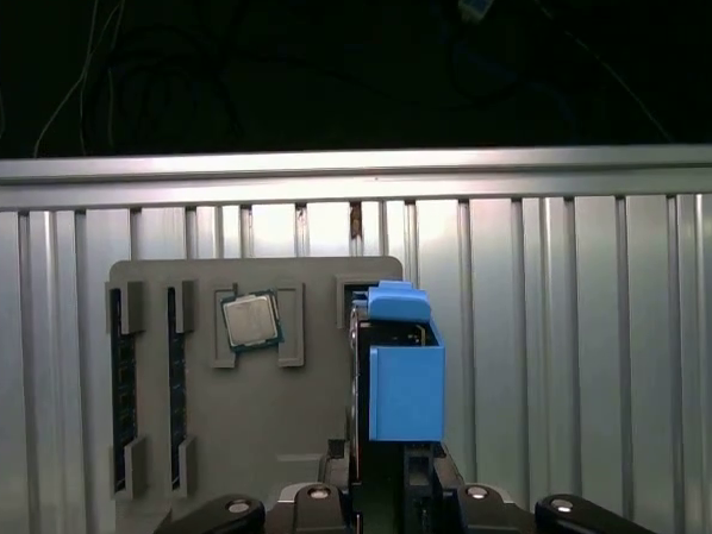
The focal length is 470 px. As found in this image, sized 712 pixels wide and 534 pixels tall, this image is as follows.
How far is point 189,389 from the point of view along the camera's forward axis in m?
0.331

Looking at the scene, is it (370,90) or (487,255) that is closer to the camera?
(487,255)

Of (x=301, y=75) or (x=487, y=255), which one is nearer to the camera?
(x=487, y=255)

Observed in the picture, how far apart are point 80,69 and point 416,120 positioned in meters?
0.834

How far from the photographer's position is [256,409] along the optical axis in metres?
0.332

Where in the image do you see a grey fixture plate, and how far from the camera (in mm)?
[305, 428], 333 mm

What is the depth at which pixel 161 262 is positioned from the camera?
0.333 m

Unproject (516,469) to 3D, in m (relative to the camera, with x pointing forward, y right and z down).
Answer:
(0.345, 0.120, 0.152)

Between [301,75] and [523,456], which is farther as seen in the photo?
[301,75]

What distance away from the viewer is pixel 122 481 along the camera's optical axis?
0.309m

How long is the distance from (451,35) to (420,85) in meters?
0.151

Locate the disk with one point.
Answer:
[399,381]

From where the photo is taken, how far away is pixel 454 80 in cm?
116.8

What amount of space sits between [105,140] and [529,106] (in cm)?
104.2

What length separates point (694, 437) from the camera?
1.144 ft

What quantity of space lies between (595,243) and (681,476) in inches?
7.50

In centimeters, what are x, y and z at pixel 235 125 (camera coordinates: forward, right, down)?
(114.8, -29.2, -34.2)

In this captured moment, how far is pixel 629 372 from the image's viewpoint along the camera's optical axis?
34.9cm

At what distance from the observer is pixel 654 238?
1.155 ft

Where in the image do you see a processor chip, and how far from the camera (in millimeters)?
(253, 321), 322 millimeters
